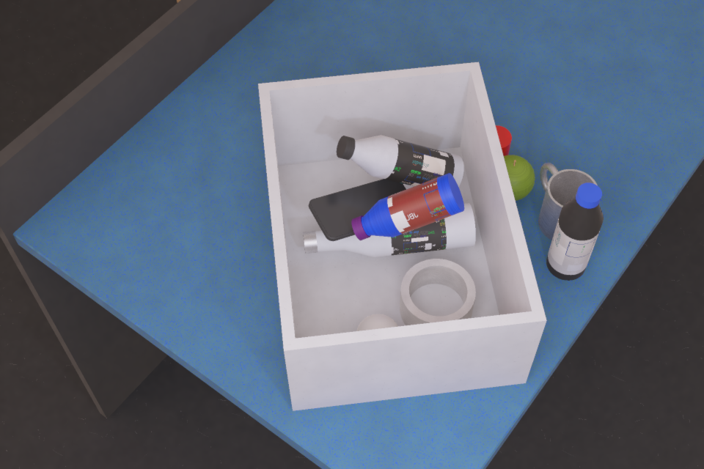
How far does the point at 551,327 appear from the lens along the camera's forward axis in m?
1.306

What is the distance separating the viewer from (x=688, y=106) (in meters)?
1.512

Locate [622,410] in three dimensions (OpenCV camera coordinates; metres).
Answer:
(0.532, 0.347, 1.938)

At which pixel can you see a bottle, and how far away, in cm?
(411,209), 122.3 cm

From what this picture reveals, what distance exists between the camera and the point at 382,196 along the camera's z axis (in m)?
1.327

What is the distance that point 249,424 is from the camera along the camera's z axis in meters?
1.928

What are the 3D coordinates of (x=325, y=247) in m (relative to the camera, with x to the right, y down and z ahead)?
(-0.036, 0.017, 1.333)

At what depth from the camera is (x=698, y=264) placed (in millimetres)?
2120

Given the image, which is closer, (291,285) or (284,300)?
(284,300)

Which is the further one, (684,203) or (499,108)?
(684,203)

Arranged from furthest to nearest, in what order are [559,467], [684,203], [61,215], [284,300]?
[684,203] → [559,467] → [61,215] → [284,300]

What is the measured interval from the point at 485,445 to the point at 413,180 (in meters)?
0.358

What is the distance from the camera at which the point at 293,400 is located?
3.996 feet

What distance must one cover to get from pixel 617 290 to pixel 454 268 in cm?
90.1

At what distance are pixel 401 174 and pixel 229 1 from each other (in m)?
0.447

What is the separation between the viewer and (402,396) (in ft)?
4.103

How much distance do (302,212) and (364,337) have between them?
1.120 feet

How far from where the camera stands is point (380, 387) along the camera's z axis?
3.994 feet
